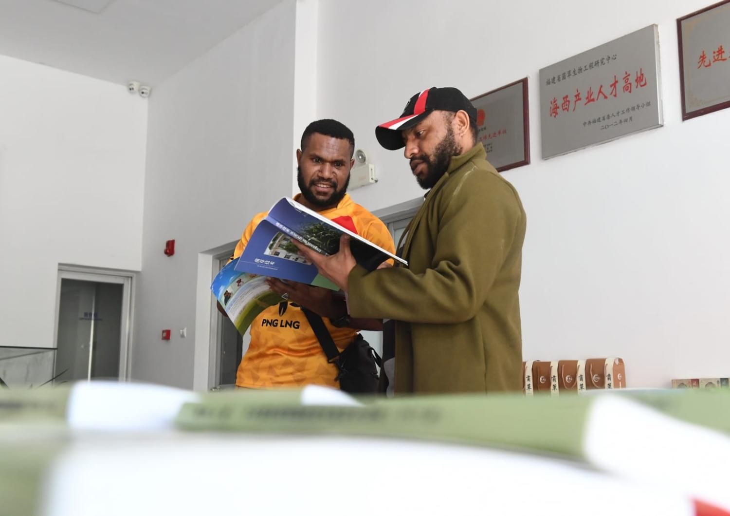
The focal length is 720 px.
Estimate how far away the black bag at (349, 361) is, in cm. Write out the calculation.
Edge pixels: (311, 311), (352, 394)
Actual size ≈ 23.3 cm
Size in pixels = sqrt((352 - 311)^2 + (394 - 311)^2) = 93 px
Distance = focal length * actual size / size in pixels = 720 * 23.3 / 93 = 180.4 cm
